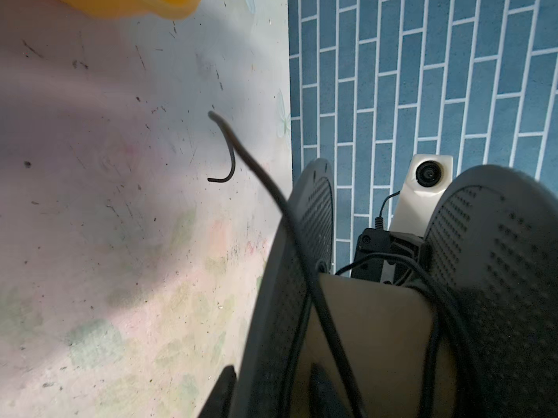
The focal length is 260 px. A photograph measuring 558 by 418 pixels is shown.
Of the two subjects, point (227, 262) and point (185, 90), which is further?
point (227, 262)

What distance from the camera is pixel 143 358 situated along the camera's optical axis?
8.58 inches

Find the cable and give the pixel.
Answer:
(258,173)

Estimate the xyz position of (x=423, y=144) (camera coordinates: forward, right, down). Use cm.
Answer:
(56.3, 29.9, -12.1)

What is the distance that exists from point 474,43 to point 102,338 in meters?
0.69

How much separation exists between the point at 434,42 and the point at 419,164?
1.382 ft

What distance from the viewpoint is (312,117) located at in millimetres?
634

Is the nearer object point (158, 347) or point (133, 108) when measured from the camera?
point (133, 108)

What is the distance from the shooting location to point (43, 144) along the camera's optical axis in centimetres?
15.1

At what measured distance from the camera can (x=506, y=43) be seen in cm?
49.5

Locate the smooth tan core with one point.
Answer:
(373,325)

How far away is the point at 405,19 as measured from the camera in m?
0.54

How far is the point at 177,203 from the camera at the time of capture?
25.5 centimetres

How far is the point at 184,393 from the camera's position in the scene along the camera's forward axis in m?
0.27

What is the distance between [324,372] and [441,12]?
64.9 centimetres

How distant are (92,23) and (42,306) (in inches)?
6.80

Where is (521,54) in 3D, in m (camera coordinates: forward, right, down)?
(0.490, 0.423, -0.251)

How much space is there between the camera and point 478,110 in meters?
0.52

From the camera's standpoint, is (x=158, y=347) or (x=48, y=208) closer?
(x=48, y=208)
